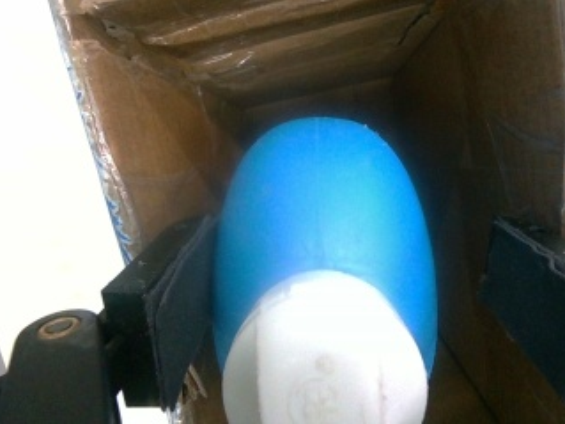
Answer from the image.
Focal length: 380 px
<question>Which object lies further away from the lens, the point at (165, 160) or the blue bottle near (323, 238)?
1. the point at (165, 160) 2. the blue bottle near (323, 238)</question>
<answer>1</answer>
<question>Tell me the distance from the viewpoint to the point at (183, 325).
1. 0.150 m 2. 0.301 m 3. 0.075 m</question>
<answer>3</answer>
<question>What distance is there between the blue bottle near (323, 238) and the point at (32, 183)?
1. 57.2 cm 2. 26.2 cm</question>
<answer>2</answer>
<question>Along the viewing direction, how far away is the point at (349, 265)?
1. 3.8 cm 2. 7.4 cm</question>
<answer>2</answer>
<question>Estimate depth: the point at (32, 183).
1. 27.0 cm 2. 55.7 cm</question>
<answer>1</answer>
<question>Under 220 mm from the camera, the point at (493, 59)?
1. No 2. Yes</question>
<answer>2</answer>
